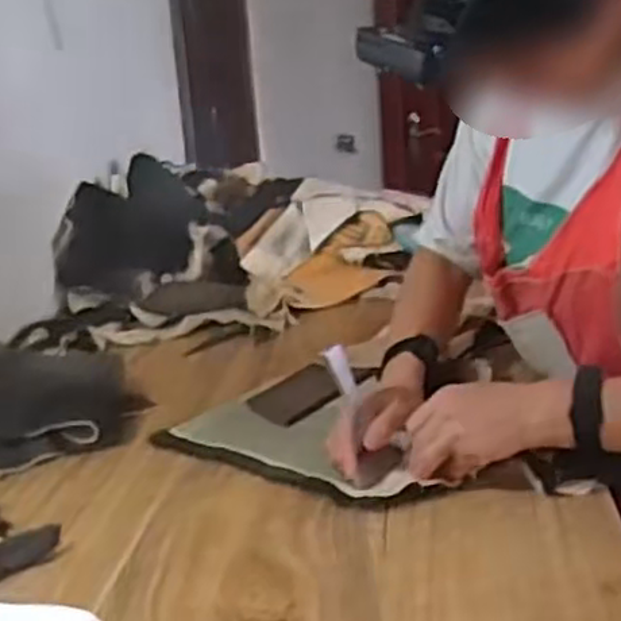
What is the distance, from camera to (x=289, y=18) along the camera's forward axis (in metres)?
2.81

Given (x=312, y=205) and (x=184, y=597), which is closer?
(x=184, y=597)

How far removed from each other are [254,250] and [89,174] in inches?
12.62

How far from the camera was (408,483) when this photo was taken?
834mm

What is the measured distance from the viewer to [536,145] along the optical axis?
0.92 m

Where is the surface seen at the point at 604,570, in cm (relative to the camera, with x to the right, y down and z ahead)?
(22.5, 19.9, 68.8)

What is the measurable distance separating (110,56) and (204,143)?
52.0cm

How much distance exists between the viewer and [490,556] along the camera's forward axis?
2.398 ft

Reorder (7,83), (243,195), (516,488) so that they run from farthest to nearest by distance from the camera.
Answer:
(243,195), (7,83), (516,488)

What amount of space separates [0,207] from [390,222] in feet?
2.28

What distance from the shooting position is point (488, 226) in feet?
3.30

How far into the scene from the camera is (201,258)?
5.128 feet

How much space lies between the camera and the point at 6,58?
1.34 m

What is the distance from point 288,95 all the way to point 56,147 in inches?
61.11

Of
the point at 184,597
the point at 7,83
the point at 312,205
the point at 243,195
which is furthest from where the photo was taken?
the point at 243,195

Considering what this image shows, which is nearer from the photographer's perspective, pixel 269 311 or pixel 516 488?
pixel 516 488

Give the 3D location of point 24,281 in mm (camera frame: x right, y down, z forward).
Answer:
(-431, -45, 1377)

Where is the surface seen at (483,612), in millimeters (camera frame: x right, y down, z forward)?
(127, 221, 665)

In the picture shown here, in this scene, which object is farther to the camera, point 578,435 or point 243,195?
point 243,195

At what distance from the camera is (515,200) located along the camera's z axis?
95.6 centimetres

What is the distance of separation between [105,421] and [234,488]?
9.03 inches

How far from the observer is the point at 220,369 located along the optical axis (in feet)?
4.03

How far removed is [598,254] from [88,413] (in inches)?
23.41
